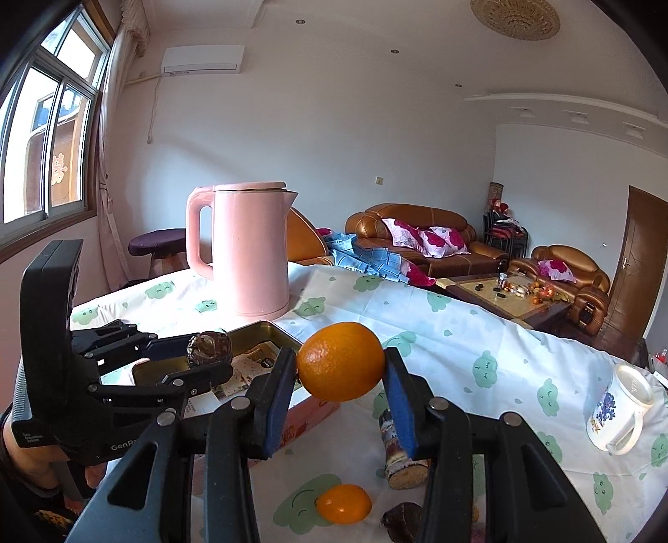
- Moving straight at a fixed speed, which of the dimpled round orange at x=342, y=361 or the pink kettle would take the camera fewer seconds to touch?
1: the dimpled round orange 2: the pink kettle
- 1
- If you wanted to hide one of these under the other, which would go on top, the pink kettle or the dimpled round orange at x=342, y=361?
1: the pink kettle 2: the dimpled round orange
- 1
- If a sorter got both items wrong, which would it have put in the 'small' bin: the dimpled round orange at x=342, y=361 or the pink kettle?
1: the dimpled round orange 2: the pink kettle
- 2
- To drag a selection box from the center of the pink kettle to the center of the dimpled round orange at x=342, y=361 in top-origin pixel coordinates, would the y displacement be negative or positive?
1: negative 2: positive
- 2
